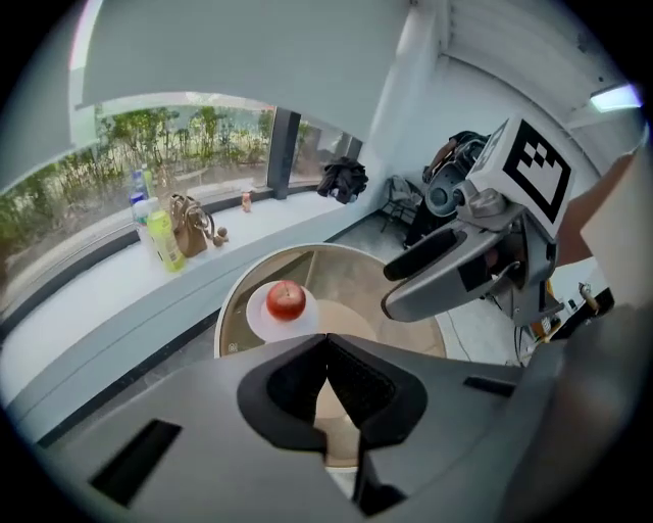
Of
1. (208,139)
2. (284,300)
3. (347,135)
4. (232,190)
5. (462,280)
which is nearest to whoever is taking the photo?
(462,280)

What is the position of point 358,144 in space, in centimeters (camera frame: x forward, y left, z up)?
(142.9, -34.2, 126.9)

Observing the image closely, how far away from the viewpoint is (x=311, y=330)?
331mm

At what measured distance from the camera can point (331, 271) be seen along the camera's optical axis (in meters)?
0.673

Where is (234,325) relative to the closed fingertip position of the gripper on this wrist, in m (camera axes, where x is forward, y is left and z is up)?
(0.189, 0.215, -0.090)

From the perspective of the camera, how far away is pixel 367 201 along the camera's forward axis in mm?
1813

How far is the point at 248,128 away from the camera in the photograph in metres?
0.635

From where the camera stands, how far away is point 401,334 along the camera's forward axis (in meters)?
0.533

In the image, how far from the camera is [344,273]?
0.673 metres

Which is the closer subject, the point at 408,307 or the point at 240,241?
the point at 408,307

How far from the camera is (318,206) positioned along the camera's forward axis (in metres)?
1.071

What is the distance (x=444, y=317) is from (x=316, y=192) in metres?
1.647

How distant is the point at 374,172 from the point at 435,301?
70.61 inches

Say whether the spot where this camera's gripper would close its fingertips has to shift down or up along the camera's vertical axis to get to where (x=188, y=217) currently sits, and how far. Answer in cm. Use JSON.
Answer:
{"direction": "up", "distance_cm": 19.2}

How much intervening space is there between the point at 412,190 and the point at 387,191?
0.397 metres

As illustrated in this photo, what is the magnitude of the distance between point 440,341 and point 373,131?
6.087ft

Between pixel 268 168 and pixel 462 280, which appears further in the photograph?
pixel 268 168

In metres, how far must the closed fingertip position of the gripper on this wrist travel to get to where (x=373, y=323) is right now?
0.618

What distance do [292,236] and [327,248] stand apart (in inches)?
12.28

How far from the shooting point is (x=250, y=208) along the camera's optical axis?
80.7cm

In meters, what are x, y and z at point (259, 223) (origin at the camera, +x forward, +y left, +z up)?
(0.729, 0.340, 0.191)

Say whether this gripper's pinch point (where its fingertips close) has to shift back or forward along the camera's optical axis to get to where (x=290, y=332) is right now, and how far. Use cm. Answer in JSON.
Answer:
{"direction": "forward", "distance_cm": 20.7}

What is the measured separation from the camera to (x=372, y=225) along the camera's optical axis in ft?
7.249

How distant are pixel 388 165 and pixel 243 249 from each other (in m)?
1.960

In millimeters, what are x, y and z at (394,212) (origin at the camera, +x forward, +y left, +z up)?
(2486, -1164, 834)

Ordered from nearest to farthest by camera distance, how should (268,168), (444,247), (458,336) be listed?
(444,247), (268,168), (458,336)

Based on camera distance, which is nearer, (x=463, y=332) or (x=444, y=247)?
(x=444, y=247)
